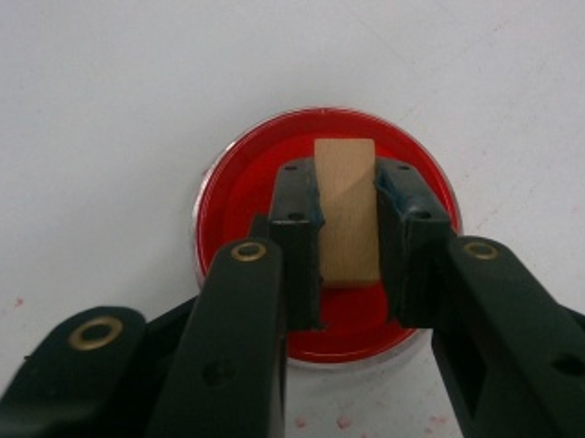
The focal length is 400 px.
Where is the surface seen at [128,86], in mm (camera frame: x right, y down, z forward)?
(-58, -47, 145)

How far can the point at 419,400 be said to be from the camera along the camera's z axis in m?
0.116

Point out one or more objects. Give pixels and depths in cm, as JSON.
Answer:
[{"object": "small tan wooden block", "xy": [348, 208], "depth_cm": 10.2}, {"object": "round red dish", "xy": [238, 183], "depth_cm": 12.2}]

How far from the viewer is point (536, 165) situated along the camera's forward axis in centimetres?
13.4

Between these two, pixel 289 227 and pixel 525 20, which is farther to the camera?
pixel 525 20

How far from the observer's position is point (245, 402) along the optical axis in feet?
0.157

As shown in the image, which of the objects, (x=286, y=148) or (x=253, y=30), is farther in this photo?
(x=253, y=30)

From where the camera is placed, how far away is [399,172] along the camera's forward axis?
0.324ft

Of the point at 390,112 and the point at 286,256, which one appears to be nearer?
the point at 286,256

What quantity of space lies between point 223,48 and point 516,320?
0.439ft

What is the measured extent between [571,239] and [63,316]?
0.542 ft

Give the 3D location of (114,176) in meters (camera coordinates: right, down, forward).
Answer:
(-0.059, -0.014, 0.137)

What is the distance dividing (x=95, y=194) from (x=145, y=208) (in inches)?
0.68

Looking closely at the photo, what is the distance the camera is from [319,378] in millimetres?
118

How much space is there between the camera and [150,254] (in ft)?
0.425

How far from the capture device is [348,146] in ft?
0.345

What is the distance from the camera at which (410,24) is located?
149 millimetres
